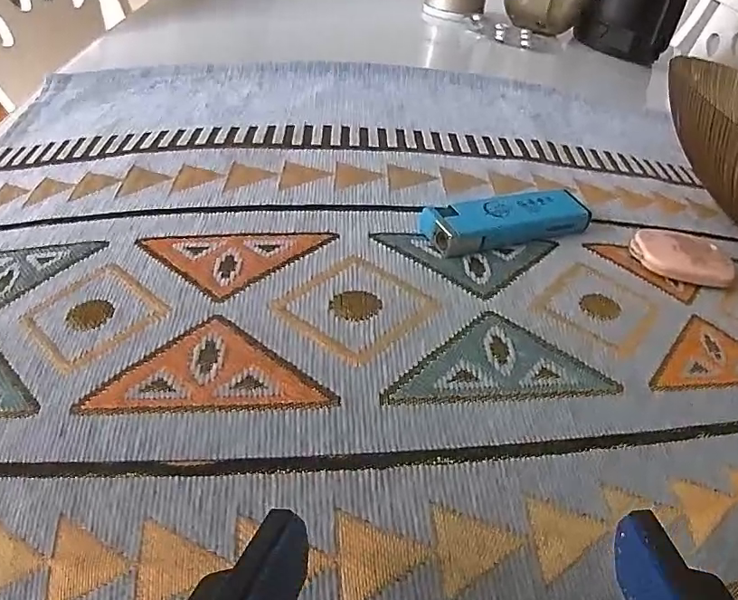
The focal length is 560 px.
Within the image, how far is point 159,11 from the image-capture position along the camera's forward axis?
1.768 ft

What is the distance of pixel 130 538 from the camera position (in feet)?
0.417

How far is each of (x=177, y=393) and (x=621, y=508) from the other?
139 millimetres

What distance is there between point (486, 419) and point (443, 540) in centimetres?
4.4

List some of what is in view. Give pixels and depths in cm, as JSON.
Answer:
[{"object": "flat pink case", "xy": [682, 256], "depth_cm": 23.1}, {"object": "blue rectangular box", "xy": [506, 220], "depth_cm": 23.0}, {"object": "patterned cloth", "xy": [300, 422], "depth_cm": 16.0}]

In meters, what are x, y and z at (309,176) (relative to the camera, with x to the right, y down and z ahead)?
(-0.029, -0.059, 0.264)

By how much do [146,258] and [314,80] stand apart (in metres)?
0.209

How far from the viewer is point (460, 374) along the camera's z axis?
0.179 metres

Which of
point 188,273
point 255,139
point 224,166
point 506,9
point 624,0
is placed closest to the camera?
point 188,273

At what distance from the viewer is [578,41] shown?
598 millimetres

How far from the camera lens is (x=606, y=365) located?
0.187 meters

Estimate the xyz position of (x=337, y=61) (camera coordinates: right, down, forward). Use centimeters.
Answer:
(-2.9, -18.4, 40.2)

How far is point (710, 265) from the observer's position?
0.750 ft

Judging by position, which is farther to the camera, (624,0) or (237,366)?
(624,0)

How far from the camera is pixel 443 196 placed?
26.2 centimetres

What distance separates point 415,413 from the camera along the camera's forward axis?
16.6 cm

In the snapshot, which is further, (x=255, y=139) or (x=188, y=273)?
(x=255, y=139)

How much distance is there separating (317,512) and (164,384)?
0.065 meters
